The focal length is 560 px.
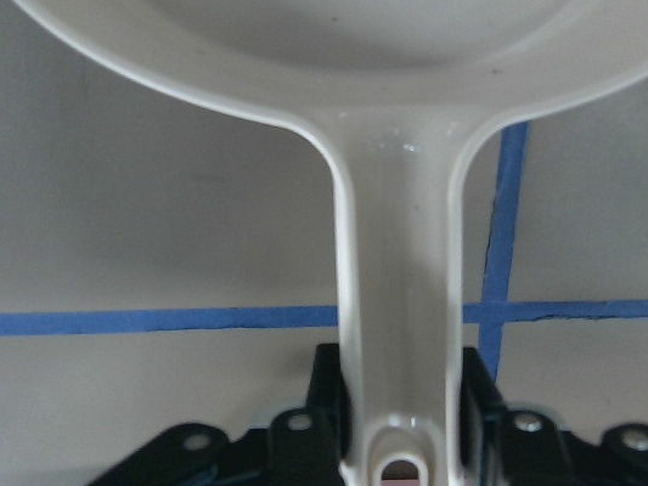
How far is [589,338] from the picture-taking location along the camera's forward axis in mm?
238

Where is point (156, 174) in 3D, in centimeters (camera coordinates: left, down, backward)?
(6.3, -2.6, -21.7)

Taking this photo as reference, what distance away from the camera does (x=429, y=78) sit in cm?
16.7

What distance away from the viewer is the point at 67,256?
0.23m

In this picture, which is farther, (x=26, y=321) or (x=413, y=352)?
(x=26, y=321)

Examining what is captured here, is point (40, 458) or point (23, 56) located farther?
point (40, 458)

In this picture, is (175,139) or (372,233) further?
(175,139)

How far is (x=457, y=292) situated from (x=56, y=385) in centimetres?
18.4

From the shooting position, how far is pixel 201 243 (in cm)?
22.5

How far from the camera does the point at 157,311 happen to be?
23.1 cm

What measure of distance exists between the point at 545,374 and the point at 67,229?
207 mm

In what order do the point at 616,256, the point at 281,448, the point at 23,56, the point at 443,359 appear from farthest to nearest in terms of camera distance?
1. the point at 616,256
2. the point at 23,56
3. the point at 443,359
4. the point at 281,448

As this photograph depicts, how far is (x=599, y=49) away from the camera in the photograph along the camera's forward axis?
149mm

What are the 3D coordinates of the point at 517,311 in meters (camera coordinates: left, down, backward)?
(-0.082, 0.029, -0.235)

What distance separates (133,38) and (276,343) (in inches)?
5.19

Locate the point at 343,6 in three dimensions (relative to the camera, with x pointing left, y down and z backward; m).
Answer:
(-0.006, -0.073, -0.175)

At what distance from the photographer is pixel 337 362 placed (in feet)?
0.47

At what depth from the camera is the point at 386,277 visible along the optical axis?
141mm

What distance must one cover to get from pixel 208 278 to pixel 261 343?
0.04 metres

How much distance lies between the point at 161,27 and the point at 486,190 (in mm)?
131

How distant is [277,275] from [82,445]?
4.54 inches

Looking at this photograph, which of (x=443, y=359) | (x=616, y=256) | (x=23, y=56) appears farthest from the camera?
(x=616, y=256)

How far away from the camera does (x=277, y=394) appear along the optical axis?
0.24 meters
